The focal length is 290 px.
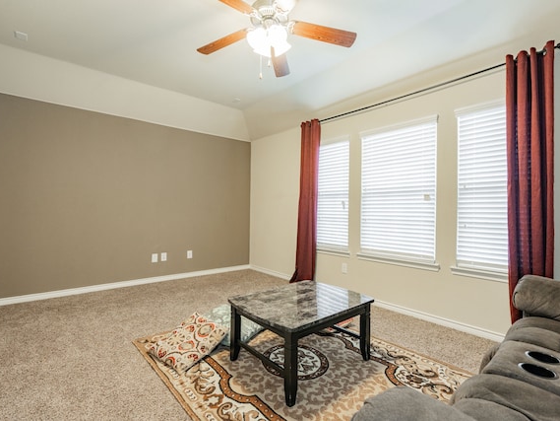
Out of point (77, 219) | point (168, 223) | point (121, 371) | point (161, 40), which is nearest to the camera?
point (121, 371)

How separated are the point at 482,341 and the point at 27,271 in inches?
200

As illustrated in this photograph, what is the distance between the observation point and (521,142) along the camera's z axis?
237 centimetres

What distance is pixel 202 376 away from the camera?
205 centimetres

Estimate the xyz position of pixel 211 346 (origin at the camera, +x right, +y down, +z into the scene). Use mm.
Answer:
(-536, 1058, 2304)

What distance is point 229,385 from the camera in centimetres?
195

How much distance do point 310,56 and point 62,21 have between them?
7.84 feet

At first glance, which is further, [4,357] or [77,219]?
[77,219]

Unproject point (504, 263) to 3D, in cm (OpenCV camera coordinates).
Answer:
(201, 47, 257)

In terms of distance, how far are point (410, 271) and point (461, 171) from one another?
1191mm

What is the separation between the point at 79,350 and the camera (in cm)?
245

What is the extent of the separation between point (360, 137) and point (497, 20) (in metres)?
1.73

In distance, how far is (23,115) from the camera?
3687 millimetres

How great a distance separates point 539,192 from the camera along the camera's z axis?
228 cm

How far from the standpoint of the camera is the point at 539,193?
2284 mm

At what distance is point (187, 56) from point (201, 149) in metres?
1.99

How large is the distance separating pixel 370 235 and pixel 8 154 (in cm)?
453

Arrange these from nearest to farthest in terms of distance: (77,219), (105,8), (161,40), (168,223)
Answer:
(105,8) < (161,40) < (77,219) < (168,223)

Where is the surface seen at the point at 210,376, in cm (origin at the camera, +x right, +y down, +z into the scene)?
(-48, 115, 205)

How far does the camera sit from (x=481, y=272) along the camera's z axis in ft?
8.87

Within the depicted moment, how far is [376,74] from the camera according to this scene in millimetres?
3266

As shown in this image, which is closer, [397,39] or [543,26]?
[543,26]

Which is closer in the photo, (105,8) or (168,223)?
(105,8)
